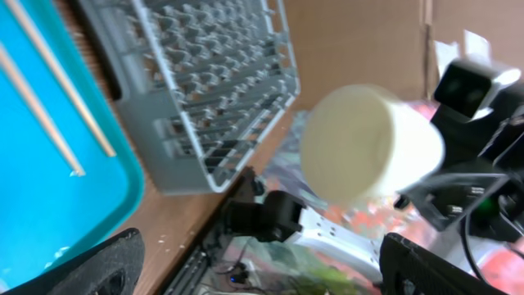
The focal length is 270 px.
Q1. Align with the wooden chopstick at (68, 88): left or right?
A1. Left.

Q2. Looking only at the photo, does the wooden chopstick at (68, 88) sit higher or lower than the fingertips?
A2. Higher.

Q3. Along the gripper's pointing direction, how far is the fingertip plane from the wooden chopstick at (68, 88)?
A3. 22.7 cm.

